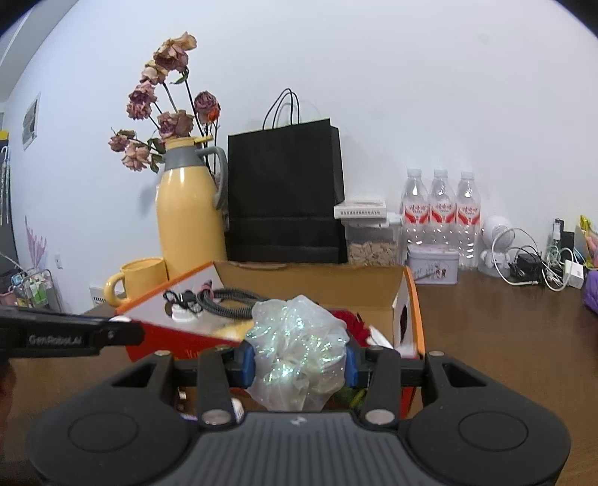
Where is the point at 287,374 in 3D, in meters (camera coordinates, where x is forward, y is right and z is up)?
(0.113, -0.005, -0.045)

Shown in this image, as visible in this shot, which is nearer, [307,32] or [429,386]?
[429,386]

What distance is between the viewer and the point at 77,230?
3.379 feet

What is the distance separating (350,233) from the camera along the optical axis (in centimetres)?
54.1

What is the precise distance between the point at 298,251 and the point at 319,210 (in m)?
0.098

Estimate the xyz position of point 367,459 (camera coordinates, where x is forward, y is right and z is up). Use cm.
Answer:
(4.2, 1.3, -3.6)

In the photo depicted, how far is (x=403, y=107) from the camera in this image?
536 mm

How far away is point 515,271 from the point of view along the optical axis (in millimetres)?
499

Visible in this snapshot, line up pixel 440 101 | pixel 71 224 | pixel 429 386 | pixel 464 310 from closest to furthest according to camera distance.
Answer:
pixel 429 386
pixel 464 310
pixel 440 101
pixel 71 224

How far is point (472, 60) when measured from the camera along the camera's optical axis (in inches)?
17.03

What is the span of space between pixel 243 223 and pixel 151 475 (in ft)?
2.013

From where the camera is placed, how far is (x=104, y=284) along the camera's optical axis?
3.443 feet

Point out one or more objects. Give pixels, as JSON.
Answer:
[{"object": "black braided cable", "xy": [228, 299]}]

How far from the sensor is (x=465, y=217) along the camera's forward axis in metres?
0.520

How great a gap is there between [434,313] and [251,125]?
24.35 inches

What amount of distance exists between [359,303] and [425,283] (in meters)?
0.181

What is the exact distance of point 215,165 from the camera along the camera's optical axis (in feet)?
1.958

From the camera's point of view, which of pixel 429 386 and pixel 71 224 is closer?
pixel 429 386
